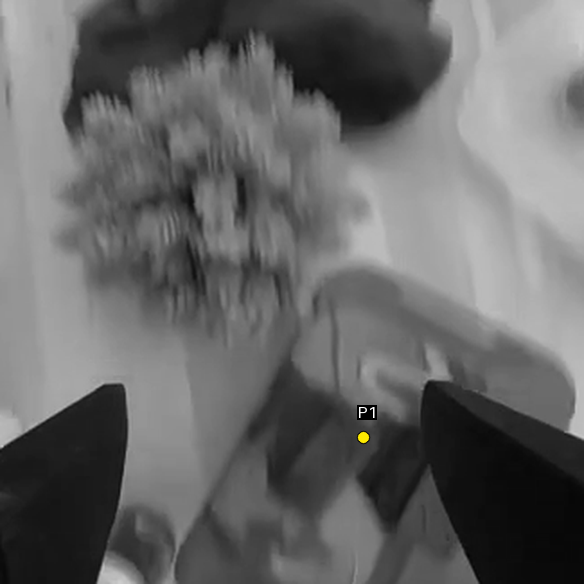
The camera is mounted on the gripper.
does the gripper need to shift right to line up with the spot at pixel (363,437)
Yes.
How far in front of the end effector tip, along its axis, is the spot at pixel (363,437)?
15.5 cm.
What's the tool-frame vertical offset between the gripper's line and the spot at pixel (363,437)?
10.6 cm down.
